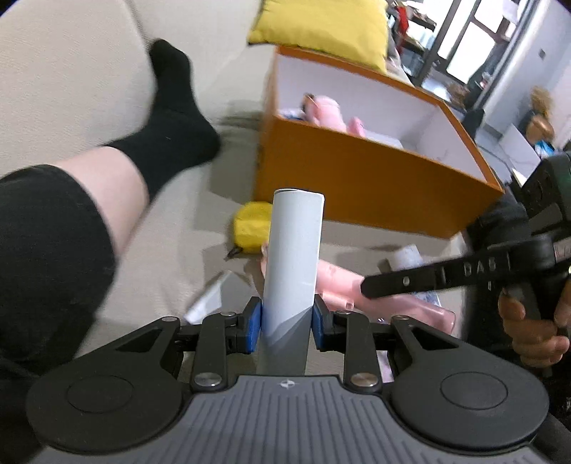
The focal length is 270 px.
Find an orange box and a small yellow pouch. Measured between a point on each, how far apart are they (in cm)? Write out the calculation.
Orange box: at (357, 182), depth ≈ 27.7 cm
Small yellow pouch: at (251, 226), depth ≈ 26.9 cm
Offset across the image ≈ 12.3 cm
Depth offset = 27.7 − 26.9 = 0.8 cm
Total distance = √(offset across the image² + depth offset²) = √(12.3² + 0.8²) = 12.3 cm
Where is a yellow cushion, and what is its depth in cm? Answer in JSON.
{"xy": [321, 28], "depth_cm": 65.0}
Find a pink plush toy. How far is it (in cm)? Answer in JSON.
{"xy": [328, 110], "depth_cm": 30.0}
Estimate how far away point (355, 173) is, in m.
0.266
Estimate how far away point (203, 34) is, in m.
0.433
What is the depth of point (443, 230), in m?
0.348
